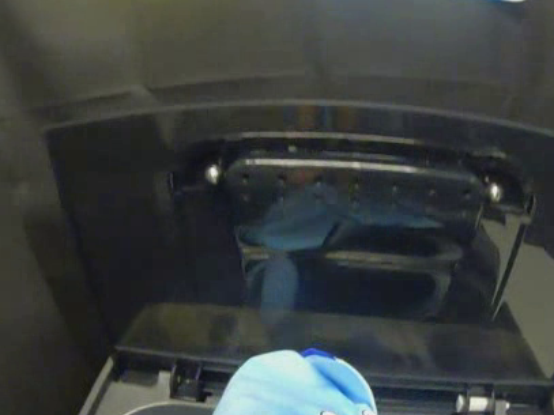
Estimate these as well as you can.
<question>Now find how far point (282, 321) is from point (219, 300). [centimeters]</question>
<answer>4.5 cm</answer>
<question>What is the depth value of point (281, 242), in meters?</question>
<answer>0.254 m</answer>
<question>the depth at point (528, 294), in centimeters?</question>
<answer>24.2 cm</answer>
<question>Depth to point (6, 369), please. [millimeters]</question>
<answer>265 mm</answer>
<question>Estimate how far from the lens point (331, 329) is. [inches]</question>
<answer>11.0 in</answer>
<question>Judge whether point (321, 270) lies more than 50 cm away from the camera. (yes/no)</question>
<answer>no</answer>
